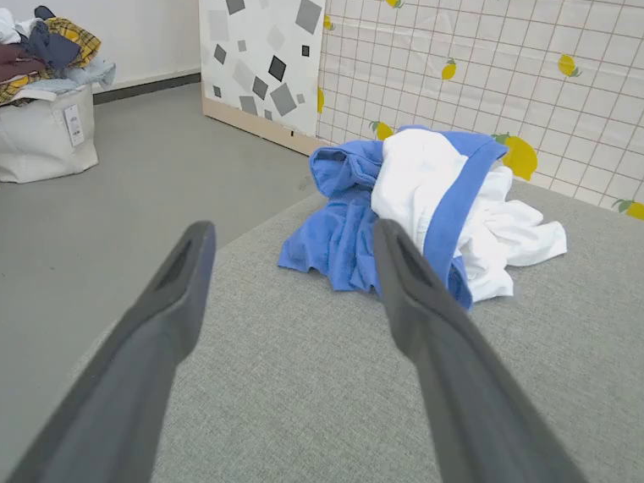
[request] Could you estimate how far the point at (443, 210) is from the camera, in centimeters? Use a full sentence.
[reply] The point at (443, 210) appears at a camera distance of 28.2 centimetres.
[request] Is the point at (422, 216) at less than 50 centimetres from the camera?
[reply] Yes
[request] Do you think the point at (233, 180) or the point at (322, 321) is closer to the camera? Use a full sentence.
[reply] Looking at the point at (233, 180) and the point at (322, 321), what sits nearer the lens is the point at (322, 321).
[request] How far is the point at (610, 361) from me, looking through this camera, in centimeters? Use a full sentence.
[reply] The picture puts the point at (610, 361) at a depth of 29.0 centimetres.
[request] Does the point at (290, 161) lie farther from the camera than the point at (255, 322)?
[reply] Yes
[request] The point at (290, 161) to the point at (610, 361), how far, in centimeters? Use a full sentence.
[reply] The segment joining the point at (290, 161) and the point at (610, 361) has a length of 115.8 centimetres.
